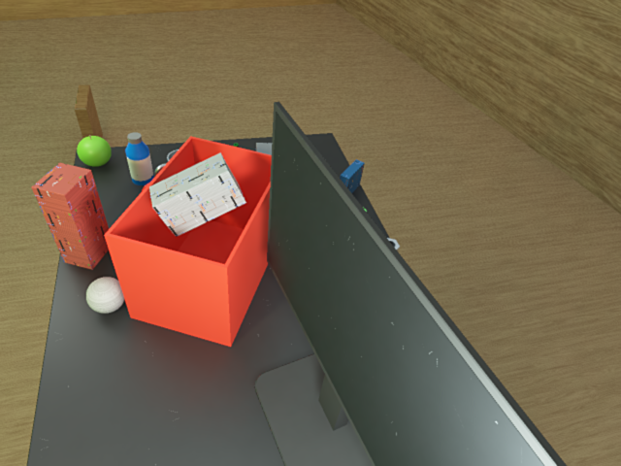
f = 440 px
Tell me whether the spot at pixel (x=502, y=352) is closer to the camera than the box located at (x=196, y=195).
=> no
What depth would a depth sensor at the camera report for the ball located at (x=105, y=295)? (in cm)
=> 79.2 cm
How far away from the viewer does the spot at pixel (x=262, y=382) sit? (in cm)
=> 75.5 cm
